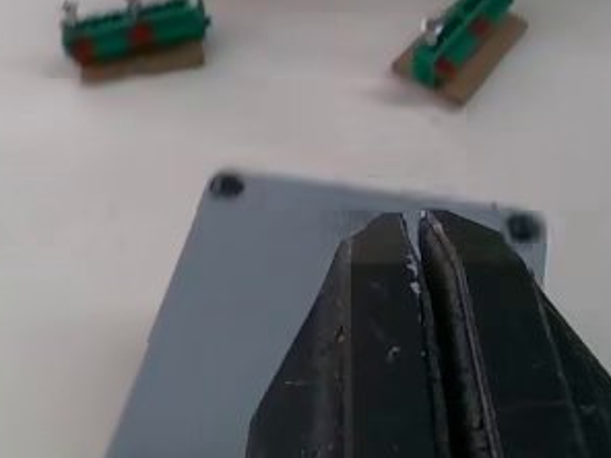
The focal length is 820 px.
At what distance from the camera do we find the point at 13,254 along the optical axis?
24.0cm

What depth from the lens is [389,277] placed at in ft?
0.245

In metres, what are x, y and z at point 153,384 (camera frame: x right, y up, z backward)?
(-0.027, -0.028, -0.151)

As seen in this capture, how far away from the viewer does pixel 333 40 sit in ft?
0.906

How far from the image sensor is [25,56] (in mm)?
288

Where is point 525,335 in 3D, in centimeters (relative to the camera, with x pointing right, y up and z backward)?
(1.8, -0.9, -6.8)

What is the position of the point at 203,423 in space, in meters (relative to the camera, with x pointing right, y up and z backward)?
(-0.018, -0.034, -0.145)

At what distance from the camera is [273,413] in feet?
0.218

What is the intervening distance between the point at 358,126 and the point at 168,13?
7.4 cm

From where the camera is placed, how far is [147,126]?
26.3cm

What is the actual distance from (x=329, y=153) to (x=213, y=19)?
0.249ft

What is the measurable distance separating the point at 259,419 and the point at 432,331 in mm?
17

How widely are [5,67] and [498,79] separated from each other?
17.1 centimetres

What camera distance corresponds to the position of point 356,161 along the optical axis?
247 millimetres

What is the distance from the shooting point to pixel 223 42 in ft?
0.922

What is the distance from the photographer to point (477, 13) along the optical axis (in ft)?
0.836
